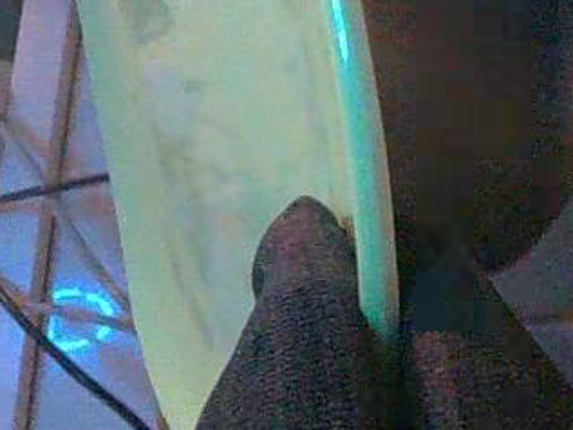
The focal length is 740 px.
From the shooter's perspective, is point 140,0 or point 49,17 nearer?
point 140,0

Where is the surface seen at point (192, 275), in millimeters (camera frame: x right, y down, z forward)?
(-25, 16, 201)

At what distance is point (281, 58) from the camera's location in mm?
141

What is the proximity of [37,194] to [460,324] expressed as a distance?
49.2cm

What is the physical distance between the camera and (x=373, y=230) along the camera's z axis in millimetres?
76

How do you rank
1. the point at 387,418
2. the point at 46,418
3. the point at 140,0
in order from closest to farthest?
1. the point at 387,418
2. the point at 140,0
3. the point at 46,418

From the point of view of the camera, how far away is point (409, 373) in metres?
0.069

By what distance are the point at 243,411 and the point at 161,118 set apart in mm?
148

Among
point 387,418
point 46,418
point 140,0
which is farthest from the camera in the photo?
point 46,418

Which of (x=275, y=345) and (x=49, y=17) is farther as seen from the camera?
(x=49, y=17)

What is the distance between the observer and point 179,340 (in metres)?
0.213

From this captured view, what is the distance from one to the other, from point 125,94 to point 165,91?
0.104 feet

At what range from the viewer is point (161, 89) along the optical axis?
0.657 ft

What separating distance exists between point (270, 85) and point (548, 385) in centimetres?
9.4

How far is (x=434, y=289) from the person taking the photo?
7.4 centimetres

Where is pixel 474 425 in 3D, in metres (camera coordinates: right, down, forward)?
(0.016, 0.018, 0.062)

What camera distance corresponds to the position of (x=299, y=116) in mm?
137

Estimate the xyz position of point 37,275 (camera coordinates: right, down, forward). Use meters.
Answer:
(-0.177, 0.043, 0.528)

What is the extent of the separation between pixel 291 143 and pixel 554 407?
3.37 inches

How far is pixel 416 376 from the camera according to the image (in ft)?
0.222

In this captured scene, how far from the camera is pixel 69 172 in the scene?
22.10 inches

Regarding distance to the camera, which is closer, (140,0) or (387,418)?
(387,418)
